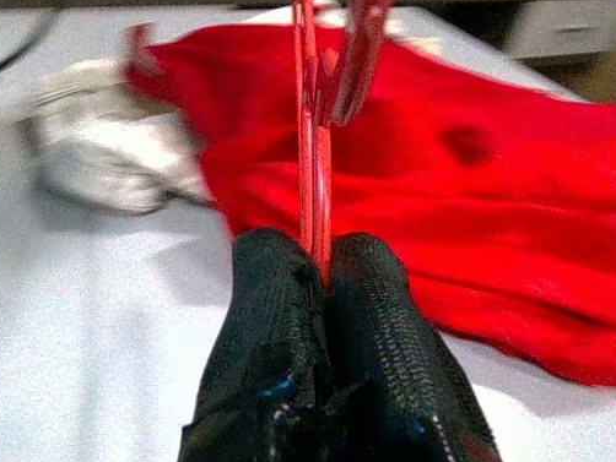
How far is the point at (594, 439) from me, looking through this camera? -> The camera sees the point at (594, 439) at a depth of 271 millimetres.
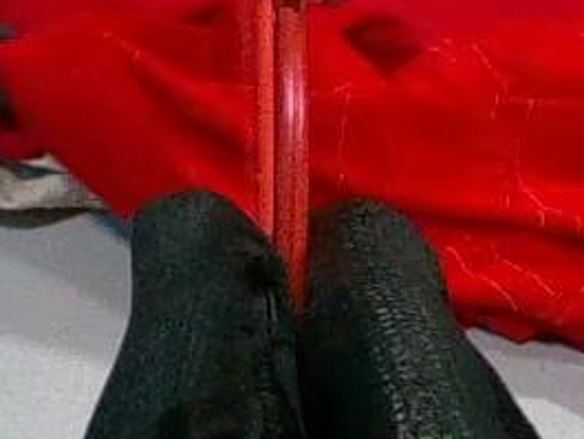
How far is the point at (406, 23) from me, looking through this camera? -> The camera sees the point at (406, 23) at a depth of 418 millimetres.
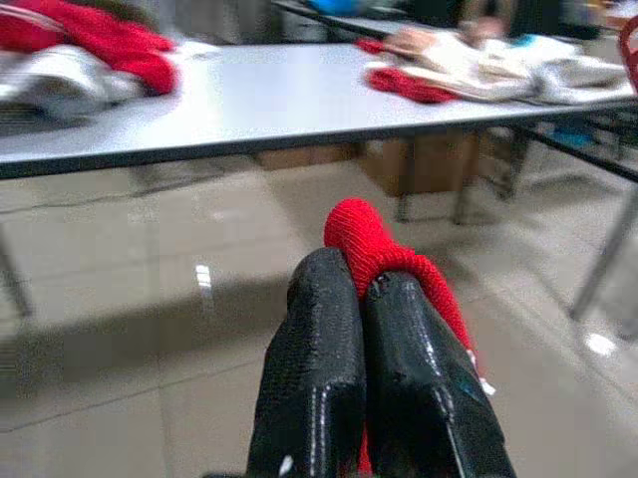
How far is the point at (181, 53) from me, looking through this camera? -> The camera sees the point at (181, 53) at a depth of 899 millimetres.
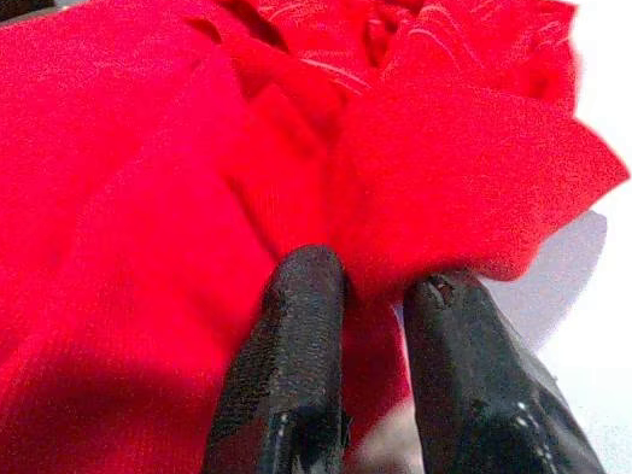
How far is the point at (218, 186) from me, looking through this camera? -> The camera sees the point at (218, 186) at a depth of 118 millimetres.
